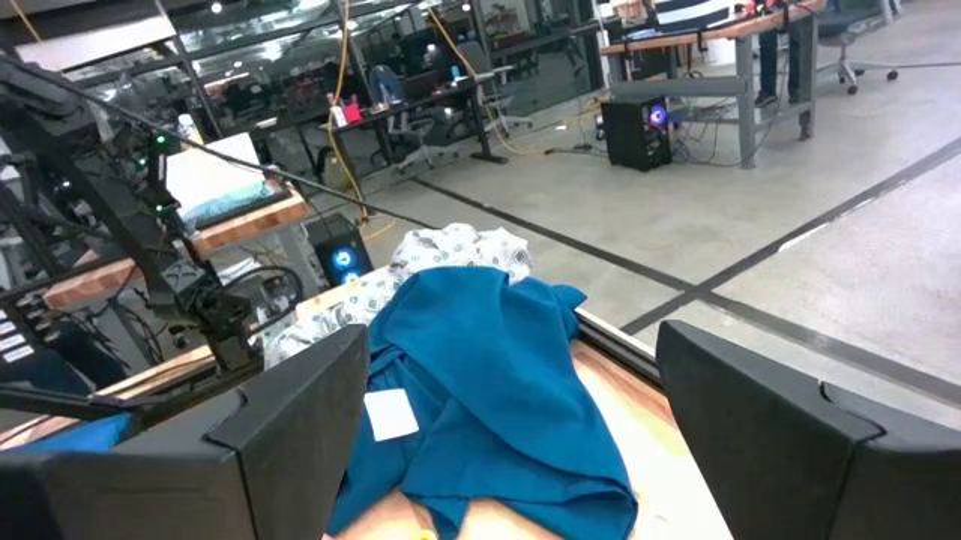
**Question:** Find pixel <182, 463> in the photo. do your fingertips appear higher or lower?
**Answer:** higher

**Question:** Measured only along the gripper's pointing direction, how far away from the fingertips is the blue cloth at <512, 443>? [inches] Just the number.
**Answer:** 10.0

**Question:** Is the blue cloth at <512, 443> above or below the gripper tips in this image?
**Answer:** below

